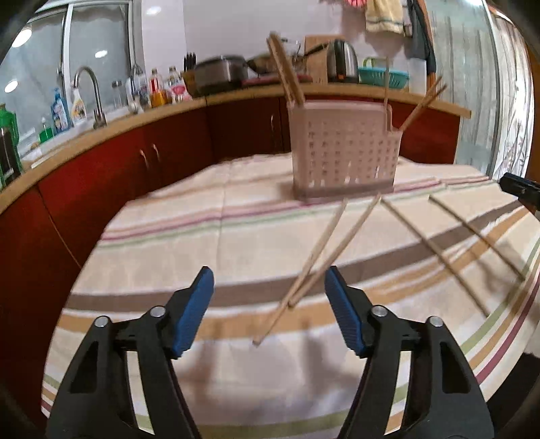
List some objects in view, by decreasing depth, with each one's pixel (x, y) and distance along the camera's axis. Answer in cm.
- wooden cutting board: [316, 65], 94.7 cm
- sauce bottle: [158, 96], 91.2 cm
- large metal pot: [222, 73], 84.4 cm
- teal plastic basket: [371, 76], 74.0 cm
- electric kettle: [342, 63], 64.8 cm
- pink plastic basket: [338, 148], 26.5 cm
- wooden chopstick: [352, 233], 24.7 cm
- wooden chopstick: [292, 76], 20.4 cm

